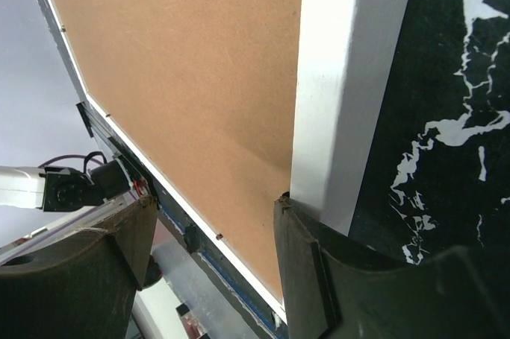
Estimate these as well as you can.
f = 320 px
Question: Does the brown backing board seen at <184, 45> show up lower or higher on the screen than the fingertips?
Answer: higher

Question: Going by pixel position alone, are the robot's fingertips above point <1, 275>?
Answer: yes

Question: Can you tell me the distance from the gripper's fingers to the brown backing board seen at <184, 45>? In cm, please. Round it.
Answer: 9 centimeters

